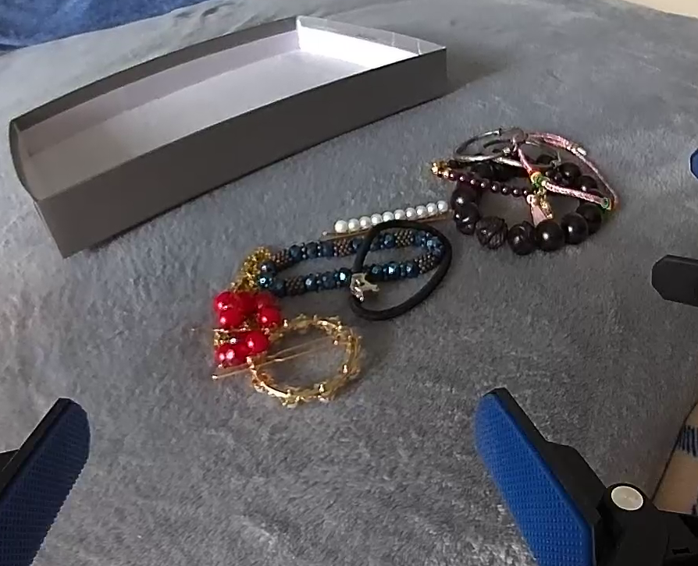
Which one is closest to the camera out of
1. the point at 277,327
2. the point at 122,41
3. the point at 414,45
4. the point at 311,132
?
the point at 277,327

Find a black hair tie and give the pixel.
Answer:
(401, 282)

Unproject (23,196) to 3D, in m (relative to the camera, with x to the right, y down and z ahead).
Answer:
(-0.224, -0.060, 0.275)

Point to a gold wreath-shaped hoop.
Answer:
(308,368)

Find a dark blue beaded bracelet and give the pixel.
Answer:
(342, 276)

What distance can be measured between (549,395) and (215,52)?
1.275 ft

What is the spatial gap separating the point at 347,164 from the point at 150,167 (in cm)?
10.9

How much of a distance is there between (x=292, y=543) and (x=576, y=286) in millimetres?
145

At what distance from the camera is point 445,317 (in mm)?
176

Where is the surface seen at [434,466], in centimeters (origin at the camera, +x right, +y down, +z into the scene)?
(2.6, 5.3, 13.1)

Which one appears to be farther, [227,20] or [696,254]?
[227,20]

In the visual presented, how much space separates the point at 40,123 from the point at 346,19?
403 mm

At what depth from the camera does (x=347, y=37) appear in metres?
0.392

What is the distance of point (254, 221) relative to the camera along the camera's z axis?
23.1 centimetres

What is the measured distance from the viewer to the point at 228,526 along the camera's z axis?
0.121 m

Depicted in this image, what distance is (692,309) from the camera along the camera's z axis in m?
0.172

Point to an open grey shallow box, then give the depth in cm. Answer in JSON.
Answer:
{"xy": [237, 142], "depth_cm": 24.5}

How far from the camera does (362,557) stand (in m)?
0.113

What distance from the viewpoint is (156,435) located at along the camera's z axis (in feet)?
0.471

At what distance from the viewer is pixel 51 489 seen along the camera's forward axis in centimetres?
7.8

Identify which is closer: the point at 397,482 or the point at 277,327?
the point at 397,482
